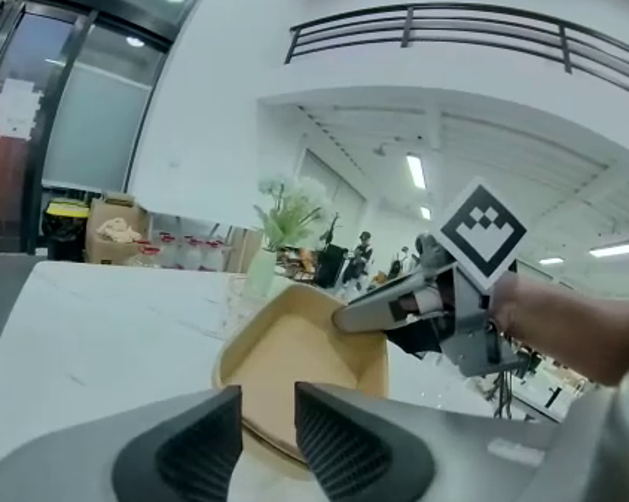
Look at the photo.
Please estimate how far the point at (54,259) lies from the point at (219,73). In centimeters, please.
Best guess: 267.1cm.
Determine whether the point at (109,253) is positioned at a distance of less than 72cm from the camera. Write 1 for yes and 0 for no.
0
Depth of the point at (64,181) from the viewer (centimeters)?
Roughly 136.5cm from the viewpoint.
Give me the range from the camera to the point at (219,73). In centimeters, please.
Estimated at 214.0cm.
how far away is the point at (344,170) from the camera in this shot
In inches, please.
Roughly 190.1in.
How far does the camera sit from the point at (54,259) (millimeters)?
Close to 1190mm.
